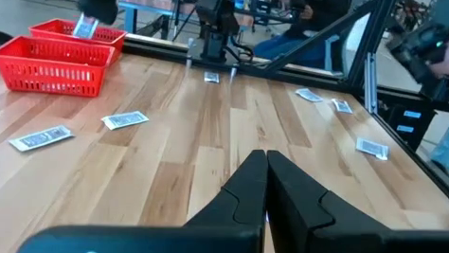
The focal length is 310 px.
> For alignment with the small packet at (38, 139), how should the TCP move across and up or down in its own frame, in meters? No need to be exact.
0.26m to the left and 0.10m down
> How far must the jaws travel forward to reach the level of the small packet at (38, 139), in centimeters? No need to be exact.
24cm
